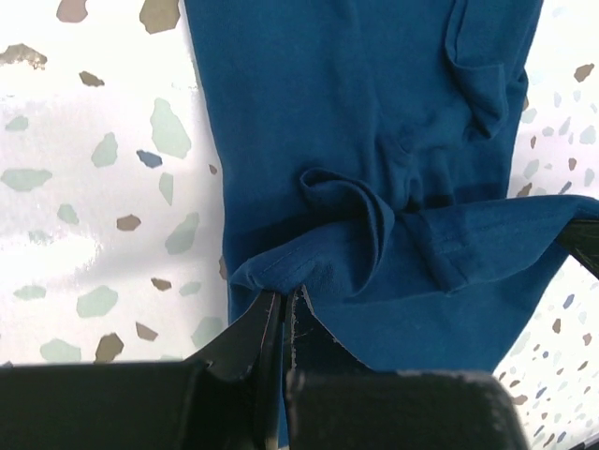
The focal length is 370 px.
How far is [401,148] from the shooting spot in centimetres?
18.8

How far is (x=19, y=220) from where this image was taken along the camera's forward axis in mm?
153

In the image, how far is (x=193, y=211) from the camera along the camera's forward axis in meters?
0.18

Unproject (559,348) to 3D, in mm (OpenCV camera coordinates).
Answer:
(249, 118, 354)

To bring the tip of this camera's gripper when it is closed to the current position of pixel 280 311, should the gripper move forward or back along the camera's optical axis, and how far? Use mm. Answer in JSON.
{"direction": "back", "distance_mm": 38}

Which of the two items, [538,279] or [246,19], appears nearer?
[246,19]

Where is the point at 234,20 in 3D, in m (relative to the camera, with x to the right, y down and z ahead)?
(-0.030, -0.087, 0.152)

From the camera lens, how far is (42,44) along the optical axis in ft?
0.45

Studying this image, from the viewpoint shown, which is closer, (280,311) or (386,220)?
(280,311)

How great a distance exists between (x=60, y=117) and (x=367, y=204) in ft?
0.44

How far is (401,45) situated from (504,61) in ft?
0.20

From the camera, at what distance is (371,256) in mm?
161

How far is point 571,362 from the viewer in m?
0.37

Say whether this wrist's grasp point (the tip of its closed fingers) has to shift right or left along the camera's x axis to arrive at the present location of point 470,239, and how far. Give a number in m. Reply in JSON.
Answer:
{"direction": "right", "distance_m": 0.089}

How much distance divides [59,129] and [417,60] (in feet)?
0.56

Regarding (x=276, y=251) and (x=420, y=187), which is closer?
(x=276, y=251)

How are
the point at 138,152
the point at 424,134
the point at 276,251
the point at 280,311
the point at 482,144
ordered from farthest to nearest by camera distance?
the point at 482,144, the point at 424,134, the point at 138,152, the point at 276,251, the point at 280,311

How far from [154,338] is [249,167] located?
0.10m

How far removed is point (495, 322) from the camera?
248 mm

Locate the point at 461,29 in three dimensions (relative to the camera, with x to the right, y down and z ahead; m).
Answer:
(0.082, -0.104, 0.189)

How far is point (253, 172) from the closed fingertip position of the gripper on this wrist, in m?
0.06

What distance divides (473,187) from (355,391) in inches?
8.86

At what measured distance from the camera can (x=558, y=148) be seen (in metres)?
0.27

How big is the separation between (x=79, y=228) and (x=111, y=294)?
1.42 inches

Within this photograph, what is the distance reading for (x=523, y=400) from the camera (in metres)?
0.36

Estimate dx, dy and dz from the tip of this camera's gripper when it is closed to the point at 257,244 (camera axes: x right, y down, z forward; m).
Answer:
(-0.016, -0.016, 0.036)

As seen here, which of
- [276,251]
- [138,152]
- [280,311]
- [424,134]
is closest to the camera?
[280,311]
